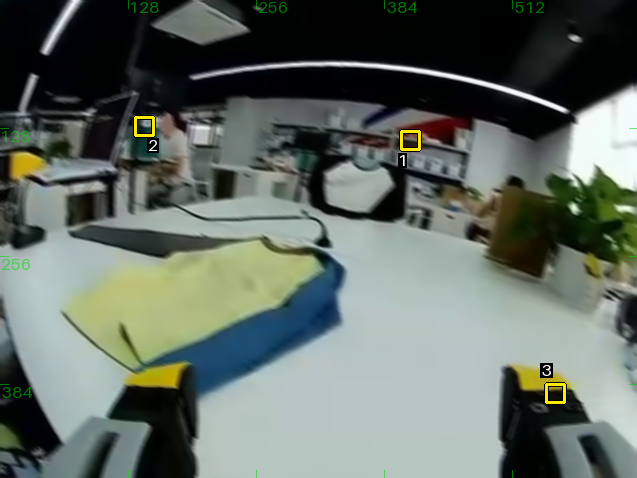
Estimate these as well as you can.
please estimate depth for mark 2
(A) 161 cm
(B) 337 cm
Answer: A
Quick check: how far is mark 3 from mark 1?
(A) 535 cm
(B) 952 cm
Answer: A
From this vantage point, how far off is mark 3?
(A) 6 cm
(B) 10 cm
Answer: A
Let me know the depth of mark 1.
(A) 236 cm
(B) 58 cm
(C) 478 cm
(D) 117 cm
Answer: C
